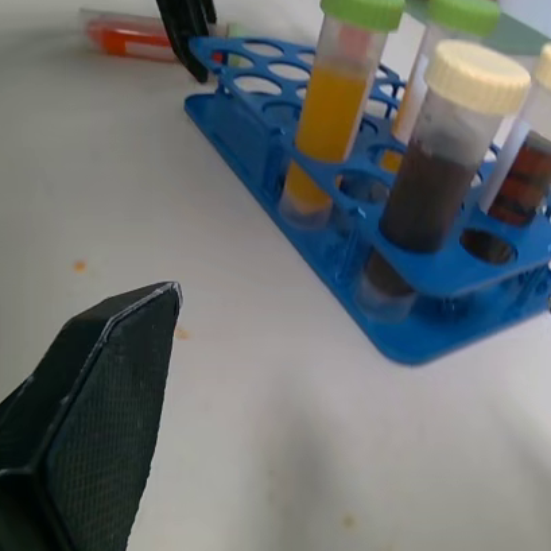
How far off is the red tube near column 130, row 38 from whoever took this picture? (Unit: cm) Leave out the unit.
38.0
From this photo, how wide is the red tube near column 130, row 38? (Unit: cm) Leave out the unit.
3.0
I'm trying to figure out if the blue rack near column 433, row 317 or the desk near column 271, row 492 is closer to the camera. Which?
desk
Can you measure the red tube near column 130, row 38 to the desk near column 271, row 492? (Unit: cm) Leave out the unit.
33.9
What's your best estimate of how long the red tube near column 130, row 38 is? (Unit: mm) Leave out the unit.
57
